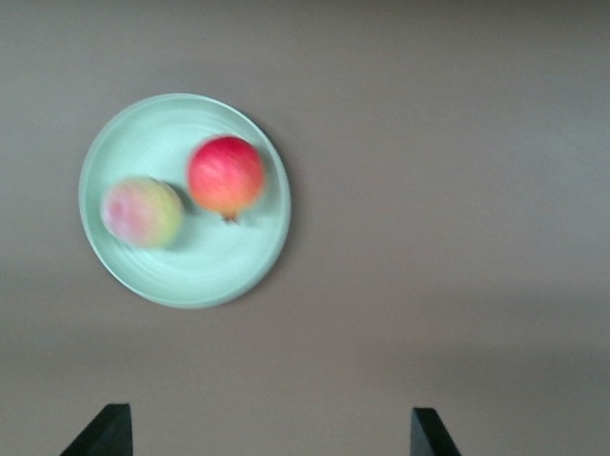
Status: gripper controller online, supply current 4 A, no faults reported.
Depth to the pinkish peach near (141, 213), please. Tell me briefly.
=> 483 millimeters.
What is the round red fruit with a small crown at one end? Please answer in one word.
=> Pomegranate
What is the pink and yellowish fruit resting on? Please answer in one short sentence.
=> The pink and yellowish fruit is on the pale green plate.
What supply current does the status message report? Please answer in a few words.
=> 4 A
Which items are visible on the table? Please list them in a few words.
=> A plate, a pomegranate and a peach
